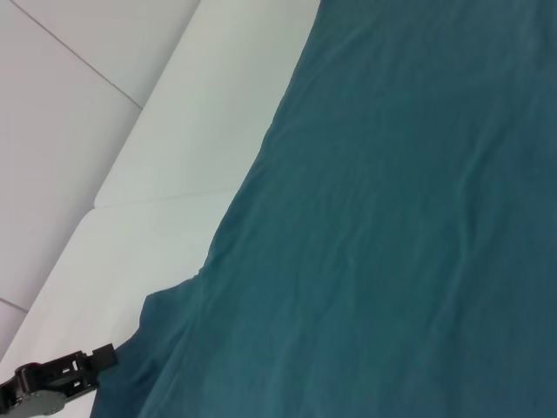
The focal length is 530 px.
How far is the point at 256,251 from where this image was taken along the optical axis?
0.481 metres

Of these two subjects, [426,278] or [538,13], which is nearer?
[426,278]

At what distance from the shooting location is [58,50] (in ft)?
2.763

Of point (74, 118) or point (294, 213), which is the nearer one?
point (294, 213)

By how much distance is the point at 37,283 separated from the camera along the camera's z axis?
787 millimetres

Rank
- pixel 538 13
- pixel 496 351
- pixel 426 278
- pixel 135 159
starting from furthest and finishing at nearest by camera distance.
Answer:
pixel 135 159 → pixel 538 13 → pixel 426 278 → pixel 496 351

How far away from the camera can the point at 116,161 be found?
0.849m

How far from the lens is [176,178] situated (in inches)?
26.73

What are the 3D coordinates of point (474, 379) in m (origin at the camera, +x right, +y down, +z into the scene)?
(0.106, 0.094, 0.295)

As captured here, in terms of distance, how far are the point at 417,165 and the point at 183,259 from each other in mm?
272

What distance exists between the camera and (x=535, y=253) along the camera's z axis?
0.312 meters

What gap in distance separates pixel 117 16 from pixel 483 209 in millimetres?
771

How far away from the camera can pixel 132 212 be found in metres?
0.706

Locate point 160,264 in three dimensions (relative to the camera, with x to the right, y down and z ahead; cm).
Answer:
(-13.7, 6.0, 58.7)

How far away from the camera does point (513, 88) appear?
394 millimetres

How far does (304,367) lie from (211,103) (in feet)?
1.506

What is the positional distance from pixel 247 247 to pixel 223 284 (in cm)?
4.0

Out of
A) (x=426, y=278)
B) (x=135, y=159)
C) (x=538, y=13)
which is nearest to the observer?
(x=426, y=278)

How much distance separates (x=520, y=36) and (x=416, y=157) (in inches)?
4.89

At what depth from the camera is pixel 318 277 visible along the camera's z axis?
1.359 ft

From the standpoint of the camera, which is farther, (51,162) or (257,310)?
(51,162)

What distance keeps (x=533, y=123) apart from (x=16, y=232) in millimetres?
694

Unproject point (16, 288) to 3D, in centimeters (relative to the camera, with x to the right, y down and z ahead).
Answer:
(-38.4, 11.2, 76.4)
